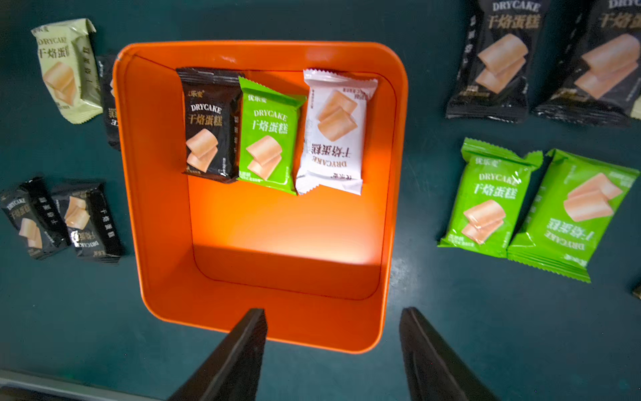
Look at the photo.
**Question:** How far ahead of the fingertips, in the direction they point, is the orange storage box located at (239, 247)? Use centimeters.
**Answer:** 11.4

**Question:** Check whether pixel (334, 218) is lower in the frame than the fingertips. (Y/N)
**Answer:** N

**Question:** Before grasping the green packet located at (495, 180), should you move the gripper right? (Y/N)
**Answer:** Y

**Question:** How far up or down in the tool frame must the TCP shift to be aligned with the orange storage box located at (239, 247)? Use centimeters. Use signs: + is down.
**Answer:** 5.1

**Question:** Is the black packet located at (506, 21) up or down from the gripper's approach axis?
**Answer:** up

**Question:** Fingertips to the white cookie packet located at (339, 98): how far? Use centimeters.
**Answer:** 13.9

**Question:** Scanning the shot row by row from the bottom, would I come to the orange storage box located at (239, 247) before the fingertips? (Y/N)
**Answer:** N

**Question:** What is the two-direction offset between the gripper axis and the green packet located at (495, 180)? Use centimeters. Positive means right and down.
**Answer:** (11.9, -2.5)

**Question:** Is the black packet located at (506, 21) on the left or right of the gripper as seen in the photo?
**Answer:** right

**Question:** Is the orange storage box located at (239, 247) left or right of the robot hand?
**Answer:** left

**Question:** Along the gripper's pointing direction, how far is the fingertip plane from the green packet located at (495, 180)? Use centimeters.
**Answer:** 9.1

